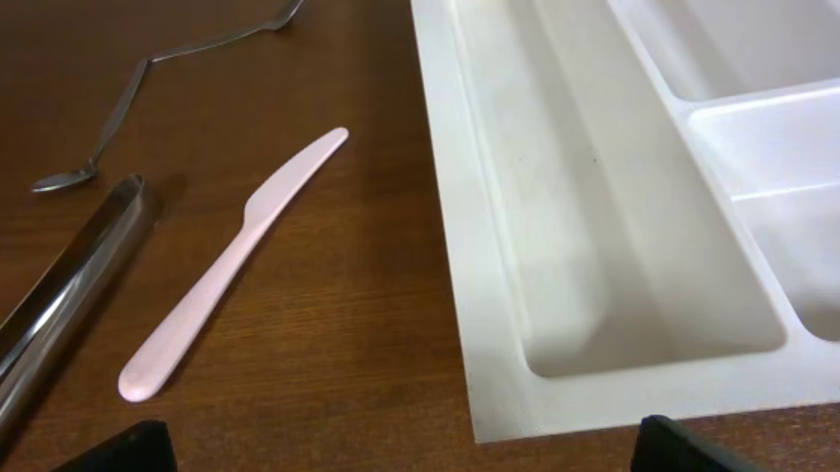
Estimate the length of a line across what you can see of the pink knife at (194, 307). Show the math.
Physical size ≈ 16.4 cm
Edge pixels: (126, 399), (320, 138)
Size in pixels = √((320 - 126)² + (399 - 138)²) = 325 px
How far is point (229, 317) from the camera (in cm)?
22.8
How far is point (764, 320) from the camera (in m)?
0.151
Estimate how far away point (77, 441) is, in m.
0.208
